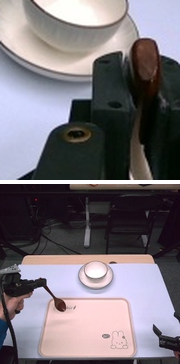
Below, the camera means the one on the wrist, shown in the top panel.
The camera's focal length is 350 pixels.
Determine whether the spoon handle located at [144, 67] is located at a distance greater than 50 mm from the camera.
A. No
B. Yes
B
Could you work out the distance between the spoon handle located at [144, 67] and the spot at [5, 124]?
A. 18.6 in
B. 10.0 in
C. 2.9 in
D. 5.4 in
B
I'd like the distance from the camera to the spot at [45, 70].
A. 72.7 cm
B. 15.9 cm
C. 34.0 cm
C
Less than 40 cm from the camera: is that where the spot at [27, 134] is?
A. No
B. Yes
B
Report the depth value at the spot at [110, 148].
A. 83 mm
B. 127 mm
A
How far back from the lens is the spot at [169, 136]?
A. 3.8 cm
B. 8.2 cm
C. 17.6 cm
B
